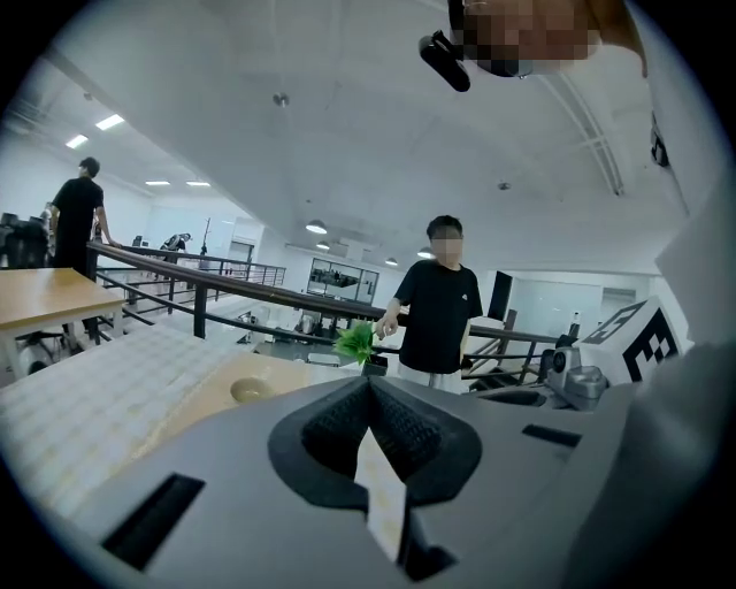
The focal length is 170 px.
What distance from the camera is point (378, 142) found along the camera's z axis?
7.644 feet

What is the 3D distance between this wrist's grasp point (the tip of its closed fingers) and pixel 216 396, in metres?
0.553

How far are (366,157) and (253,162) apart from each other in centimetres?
203.2

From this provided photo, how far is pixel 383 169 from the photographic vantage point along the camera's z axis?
2.929 m

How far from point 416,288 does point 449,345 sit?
376 millimetres

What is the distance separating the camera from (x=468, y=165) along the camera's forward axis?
2.258 meters

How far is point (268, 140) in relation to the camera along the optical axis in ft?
7.139

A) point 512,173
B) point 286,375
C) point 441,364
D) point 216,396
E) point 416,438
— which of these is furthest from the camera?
point 512,173

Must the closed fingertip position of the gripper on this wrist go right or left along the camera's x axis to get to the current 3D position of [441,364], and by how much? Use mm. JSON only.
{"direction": "right", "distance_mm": 417}

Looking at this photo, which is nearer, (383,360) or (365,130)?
(383,360)

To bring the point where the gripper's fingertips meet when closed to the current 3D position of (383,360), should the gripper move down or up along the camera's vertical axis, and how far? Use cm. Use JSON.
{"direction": "down", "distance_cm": 21.9}

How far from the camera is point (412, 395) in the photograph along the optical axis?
7.8 cm

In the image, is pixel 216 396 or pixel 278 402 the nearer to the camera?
pixel 278 402

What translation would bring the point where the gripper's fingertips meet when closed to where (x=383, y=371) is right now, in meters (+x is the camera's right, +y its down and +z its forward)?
(0.055, 0.243, 0.493)

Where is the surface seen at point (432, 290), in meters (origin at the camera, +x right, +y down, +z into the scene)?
(0.366, -0.001, 0.918)

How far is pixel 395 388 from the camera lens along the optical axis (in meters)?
0.089

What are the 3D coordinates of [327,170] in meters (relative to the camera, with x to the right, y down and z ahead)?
(-0.814, -2.503, 3.166)

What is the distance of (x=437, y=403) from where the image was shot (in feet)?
0.222

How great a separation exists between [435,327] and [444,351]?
15.5 centimetres

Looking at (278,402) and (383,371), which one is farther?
(383,371)

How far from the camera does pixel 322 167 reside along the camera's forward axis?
3.065 m

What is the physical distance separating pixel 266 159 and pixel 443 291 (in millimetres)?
3690

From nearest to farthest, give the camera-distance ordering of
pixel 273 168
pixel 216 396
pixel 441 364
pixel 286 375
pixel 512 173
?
pixel 216 396 < pixel 286 375 < pixel 441 364 < pixel 512 173 < pixel 273 168

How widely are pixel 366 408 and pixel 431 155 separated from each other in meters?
3.395

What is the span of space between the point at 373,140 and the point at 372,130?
0.199 meters

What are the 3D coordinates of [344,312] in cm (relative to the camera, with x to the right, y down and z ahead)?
(-11.6, 11.6, 91.2)

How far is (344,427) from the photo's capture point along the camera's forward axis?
7.8 centimetres
